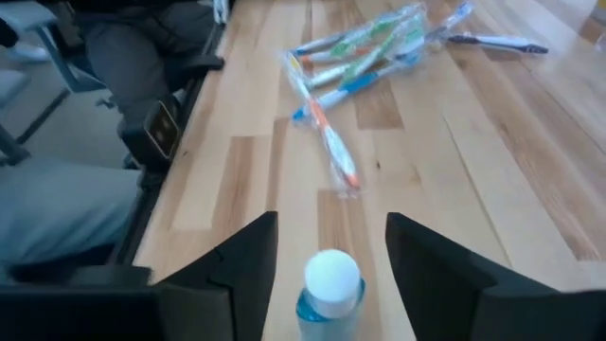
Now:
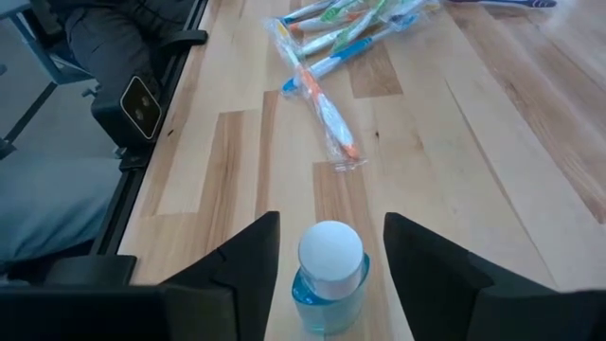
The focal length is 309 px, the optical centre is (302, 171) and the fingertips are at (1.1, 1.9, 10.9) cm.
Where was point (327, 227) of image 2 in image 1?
[328, 254]
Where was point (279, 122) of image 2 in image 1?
[288, 149]
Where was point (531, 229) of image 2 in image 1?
[516, 262]
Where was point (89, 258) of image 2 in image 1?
[106, 268]
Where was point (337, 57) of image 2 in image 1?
[344, 90]
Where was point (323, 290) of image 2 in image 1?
[323, 309]
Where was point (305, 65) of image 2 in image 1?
[314, 97]
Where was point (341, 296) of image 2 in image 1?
[339, 314]
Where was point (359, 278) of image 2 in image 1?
[355, 299]
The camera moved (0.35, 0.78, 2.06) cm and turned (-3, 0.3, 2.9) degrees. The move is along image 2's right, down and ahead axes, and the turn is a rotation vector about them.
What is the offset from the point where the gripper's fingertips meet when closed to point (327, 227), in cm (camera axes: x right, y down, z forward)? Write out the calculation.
In image 1: (328, 254)
Lens distortion: small
Without the rotation = (328, 254) rotated by (3, -0.3, -2.9) degrees = (330, 235)
Shift in y = 235 − 227 = 8 px, too small to triangulate
Depth by eye ≈ 11.1 cm
Right of the camera = (x − centre x) × depth / focal length = (327 − 302) × 11.1 / 309 = 0.9 cm
Down from the camera = (y − centre y) × depth / focal length = (227 − 171) × 11.1 / 309 = 2.0 cm
From the fingertips = (right, down, depth) − fingertips = (0.9, 2.0, 11.1) − (1.1, 1.9, 10.9) = (-0.2, 0.1, 0.2) cm
Between the fingers? yes
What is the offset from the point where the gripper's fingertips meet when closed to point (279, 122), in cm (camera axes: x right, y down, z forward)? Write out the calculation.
In image 1: (288, 149)
Lens distortion: small
Without the rotation = (288, 149) rotated by (3, -0.3, -2.9) degrees = (285, 133)
Shift in y = 133 − 122 = 11 px
Pixels from centre = 133 − 171 = -38 px
Depth = (focal length × move down − pixels from centre × move ahead) / shift = (309 × 0.78 − (-38) × 2.06) / 11 = (241.02 − (-78.28)) / 11 = 319.3 / 11 = 29.0 cm
Right of the camera = (x − centre x) × depth / focal length = (279 − 302) × 29.0 / 309 = -2.2 cm
Down from the camera = (y − centre y) × depth / focal length = (122 − 171) × 29.0 / 309 = -4.6 cm
From the fingertips = (right, down, depth) − fingertips = (-2.2, -4.6, 29.0) − (1.1, 1.9, 10.9) = (-3.3, -6.5, 18.1) cm
Between the fingers? no
